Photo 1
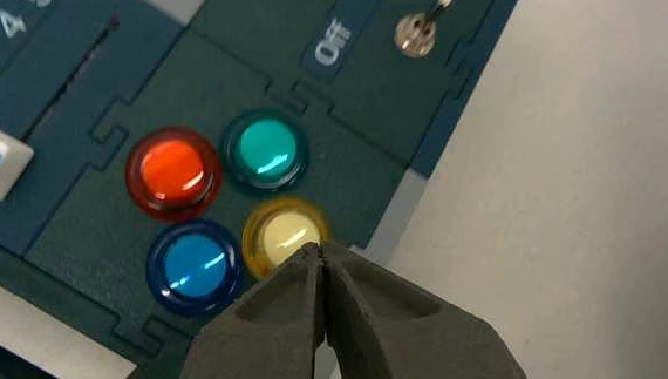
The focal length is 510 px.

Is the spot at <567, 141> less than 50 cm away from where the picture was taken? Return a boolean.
true
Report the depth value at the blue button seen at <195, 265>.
16.4 cm
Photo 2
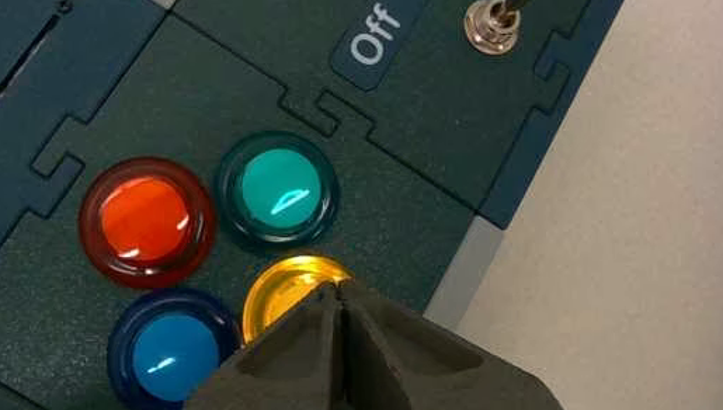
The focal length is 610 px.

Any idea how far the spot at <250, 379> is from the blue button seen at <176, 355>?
6.0 cm
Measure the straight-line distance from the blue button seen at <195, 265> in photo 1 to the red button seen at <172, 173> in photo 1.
3.2 cm
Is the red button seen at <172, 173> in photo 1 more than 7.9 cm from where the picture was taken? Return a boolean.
true
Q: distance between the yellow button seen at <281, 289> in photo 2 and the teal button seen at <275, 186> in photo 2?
2.6 cm
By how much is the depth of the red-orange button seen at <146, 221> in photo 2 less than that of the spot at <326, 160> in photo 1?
5.2 cm
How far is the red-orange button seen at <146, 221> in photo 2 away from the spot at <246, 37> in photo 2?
5.6 cm
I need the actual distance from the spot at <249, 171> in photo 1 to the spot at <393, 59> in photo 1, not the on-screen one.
7.6 cm
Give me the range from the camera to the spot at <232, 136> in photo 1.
17.7 cm
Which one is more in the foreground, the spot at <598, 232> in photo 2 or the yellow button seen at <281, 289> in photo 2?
the yellow button seen at <281, 289> in photo 2
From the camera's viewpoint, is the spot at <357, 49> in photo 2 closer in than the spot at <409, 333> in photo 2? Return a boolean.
false
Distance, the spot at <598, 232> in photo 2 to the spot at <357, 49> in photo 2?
16.1 cm
